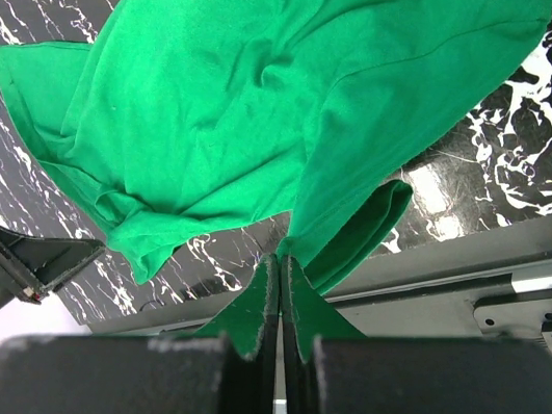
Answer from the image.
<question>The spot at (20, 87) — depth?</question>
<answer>20.6 inches</answer>
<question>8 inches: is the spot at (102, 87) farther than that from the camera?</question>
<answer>yes</answer>
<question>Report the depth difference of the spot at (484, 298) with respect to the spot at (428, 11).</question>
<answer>2.8 inches</answer>
